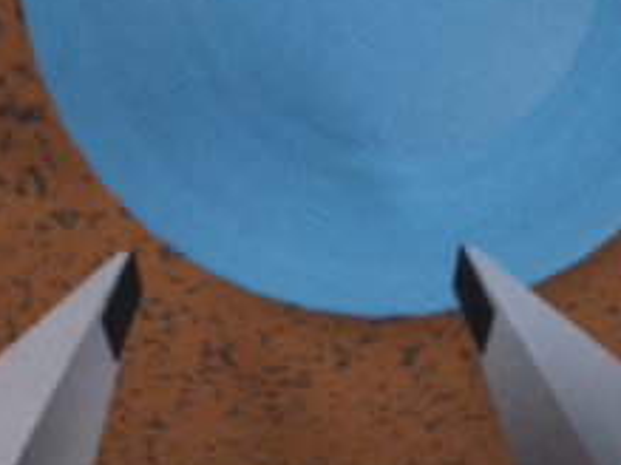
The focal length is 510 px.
what depth is the surface at (367, 80) at
Reply in plain English.
I'd say 114 mm.
what depth is the surface at (120, 225) at
Reply in plain English.
I'd say 139 mm.
what depth is the surface at (174, 418) at
Reply in plain English.
I'd say 191 mm.
what depth is the surface at (412, 94) at
Reply in plain English.
I'd say 116 mm.
